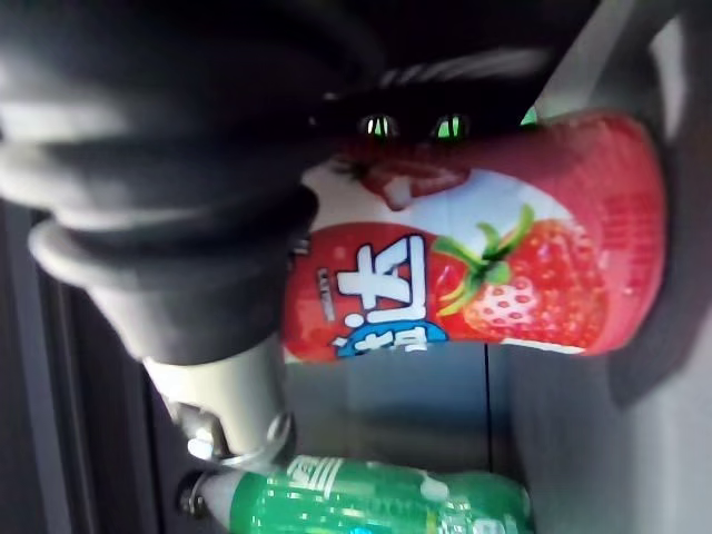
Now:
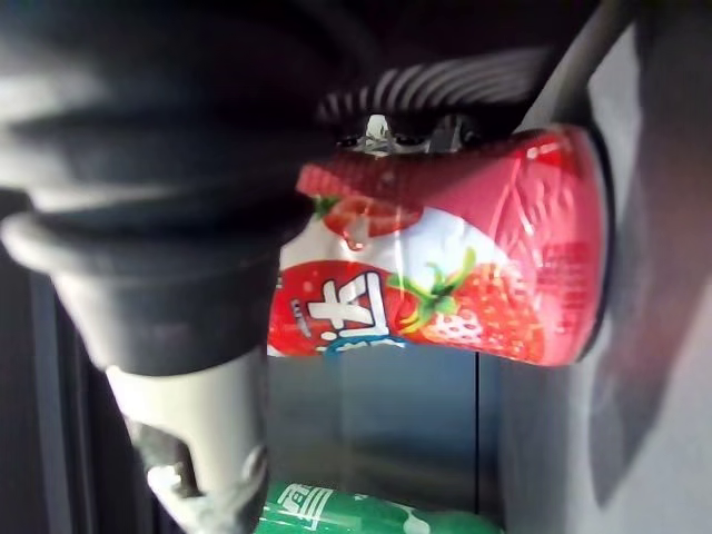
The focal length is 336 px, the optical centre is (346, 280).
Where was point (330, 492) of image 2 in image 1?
[341, 461]
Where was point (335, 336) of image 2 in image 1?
moved
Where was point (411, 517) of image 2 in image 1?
[427, 479]
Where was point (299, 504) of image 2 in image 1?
[310, 474]
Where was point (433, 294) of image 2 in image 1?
moved
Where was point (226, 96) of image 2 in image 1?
on the gripper
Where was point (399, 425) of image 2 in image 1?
[408, 395]
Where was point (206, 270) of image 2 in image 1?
on the gripper
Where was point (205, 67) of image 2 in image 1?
on the gripper
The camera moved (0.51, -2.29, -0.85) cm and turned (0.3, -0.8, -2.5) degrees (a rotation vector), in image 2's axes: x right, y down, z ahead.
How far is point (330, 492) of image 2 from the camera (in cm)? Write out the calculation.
Match in image 1: (341, 461)
Lens distortion: small
Without the rotation = (341, 461) rotated by (-0.3, 0.8, 2.5) degrees = (338, 463)
Parallax in y = 463 - 492 = -29 px
Pixels from centre = 463 - 280 = 183 px
Depth = (focal length · move down - pixels from centre · move ahead) / parallax = (336 · (-2.29) - 183 · (-0.85)) / (-29) = (-769.44 - (-155.55)) / (-29) = -613.89 / (-29) = 21.2 cm
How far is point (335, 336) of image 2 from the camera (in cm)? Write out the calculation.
Match in image 1: it moved, so can't triangulate
Estimated depth ≈ 9.5 cm
